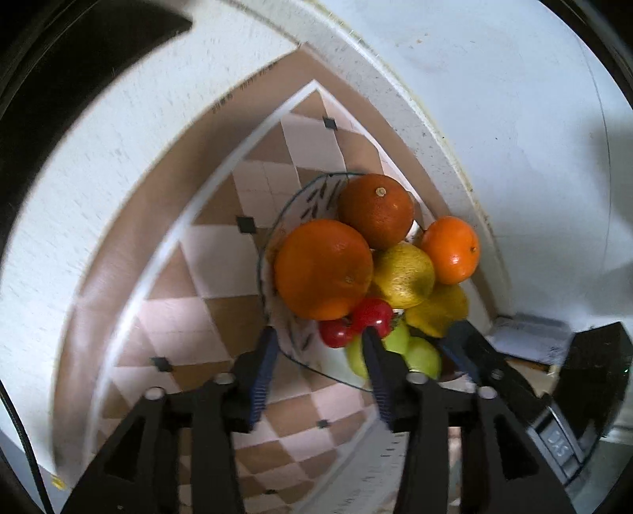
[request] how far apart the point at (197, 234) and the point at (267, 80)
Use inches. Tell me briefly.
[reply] A string stretched from the point at (197, 234) to the point at (267, 80) would measure 4.8 inches.
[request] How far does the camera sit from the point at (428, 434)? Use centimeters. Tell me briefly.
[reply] The distance between the lens and the point at (428, 434) is 4.7 centimeters.
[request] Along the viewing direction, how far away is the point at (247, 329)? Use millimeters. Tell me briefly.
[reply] The point at (247, 329) lies at roughly 152 millimeters from the camera.
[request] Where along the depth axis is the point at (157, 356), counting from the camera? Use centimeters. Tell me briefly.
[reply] The distance from the camera to the point at (157, 356) is 12.2 centimeters.
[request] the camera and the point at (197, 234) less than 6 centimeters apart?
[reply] No
